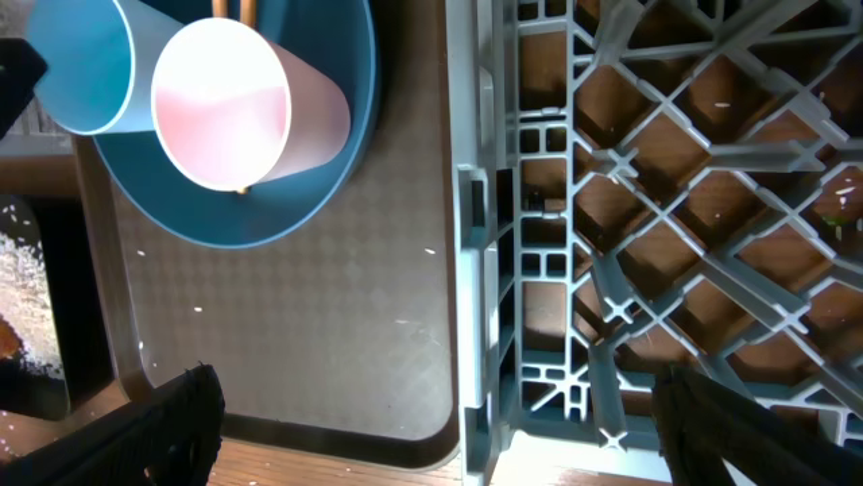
Horizontally, the pale pink cup at x=250, y=112 is offset from the gripper to the left.
Ignoring sideways offset, the pale pink cup at x=250, y=112 is ahead of the fingertips along the tool axis by 18.5 centimetres.
From the hand's current position, the light blue cup at x=100, y=39 is to the left.
Ignoring sideways offset, the light blue cup at x=100, y=39 is ahead of the fingertips along the tool axis by 19.4 centimetres.
